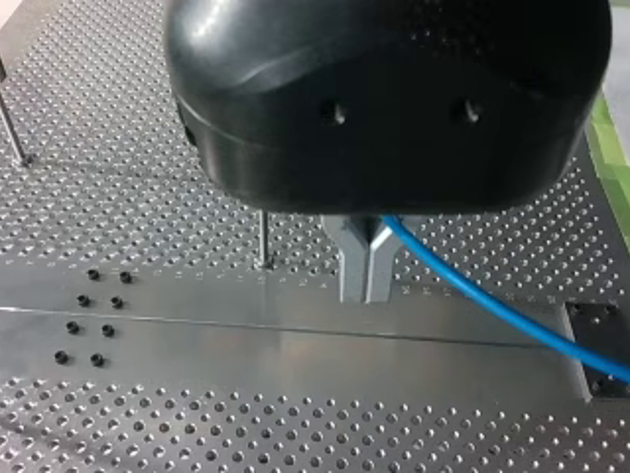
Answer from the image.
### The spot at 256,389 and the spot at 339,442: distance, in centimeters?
Around 8.1cm

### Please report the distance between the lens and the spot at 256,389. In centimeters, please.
Around 49.6cm

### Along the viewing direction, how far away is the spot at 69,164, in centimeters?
Around 67.4cm

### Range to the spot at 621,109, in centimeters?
Around 80.4cm

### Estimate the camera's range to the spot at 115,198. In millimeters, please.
Around 641mm

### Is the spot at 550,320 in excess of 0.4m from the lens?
Yes

